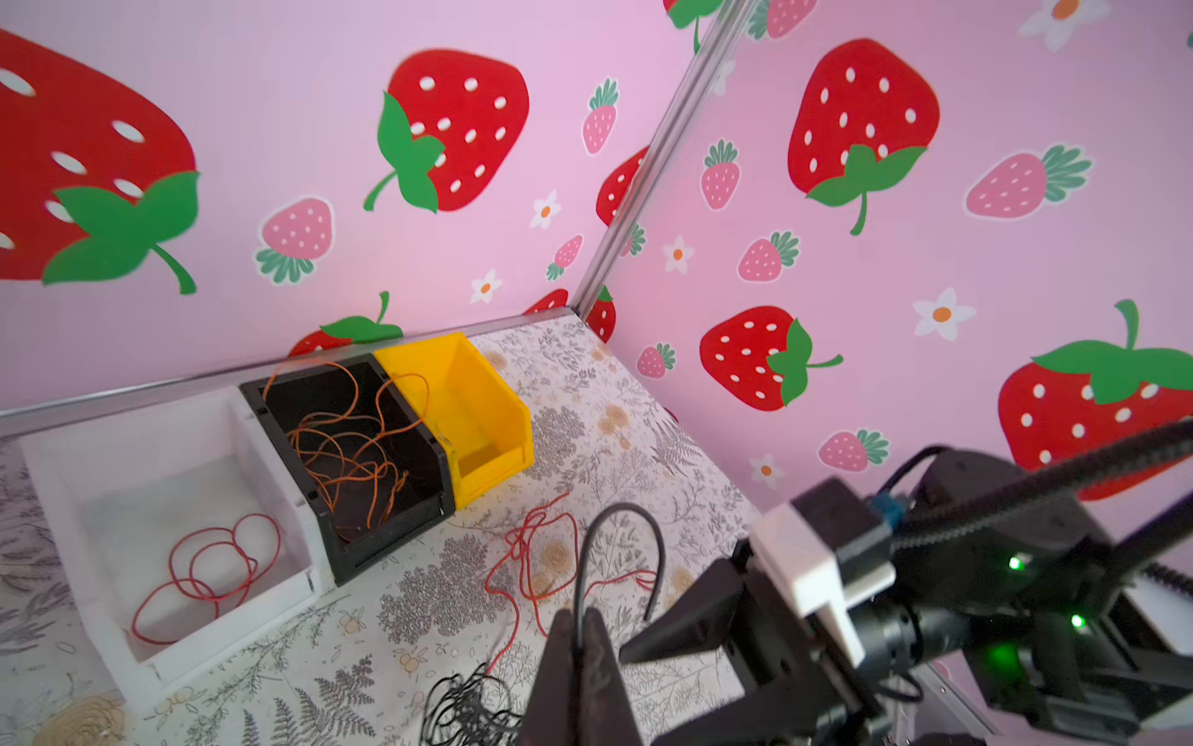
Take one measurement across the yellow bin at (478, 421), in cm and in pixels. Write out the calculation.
True size: about 18.6 cm
Opposite edges: (428, 339), (504, 480)
Apparent size = sqrt((504 - 428)^2 + (480 - 339)^2) = 160 px
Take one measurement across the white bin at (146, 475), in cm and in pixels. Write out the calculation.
True size: about 18.5 cm
Opposite edges: (141, 409), (228, 655)
Apparent size = sqrt((228 - 141)^2 + (655 - 409)^2) = 261 px
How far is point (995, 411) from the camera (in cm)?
54.5
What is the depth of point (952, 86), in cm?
49.7
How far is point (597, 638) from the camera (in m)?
0.081
